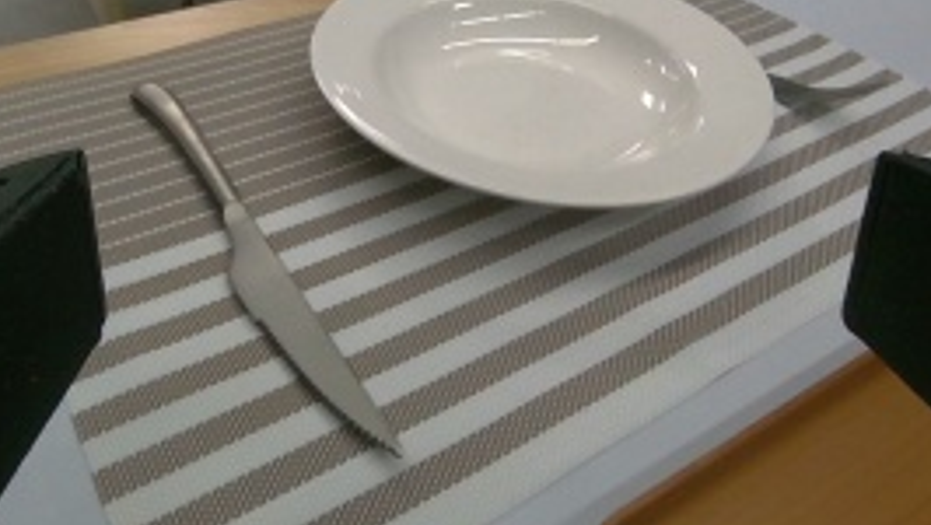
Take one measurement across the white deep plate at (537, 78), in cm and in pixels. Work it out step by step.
True size ≈ 20.5 cm
Edges: (314, 49), (772, 115)
Apparent size = sqrt((772 - 314)^2 + (115 - 49)^2) = 463 px
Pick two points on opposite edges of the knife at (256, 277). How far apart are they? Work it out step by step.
True size ≈ 2.1 cm
Edges: (235, 292), (282, 262)
Apparent size = sqrt((282 - 235)^2 + (292 - 262)^2) = 56 px
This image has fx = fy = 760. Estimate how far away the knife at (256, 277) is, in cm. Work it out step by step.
Distance = focal length * true size / apparent size = 760 * 2.1 / 56 = 28.5 cm
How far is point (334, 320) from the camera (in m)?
0.274
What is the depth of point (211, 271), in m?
0.290
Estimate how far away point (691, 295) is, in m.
0.291
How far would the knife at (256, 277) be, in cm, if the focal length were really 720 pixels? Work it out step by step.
Distance = focal length * true size / apparent size = 720 * 2.1 / 56 = 27.0 cm
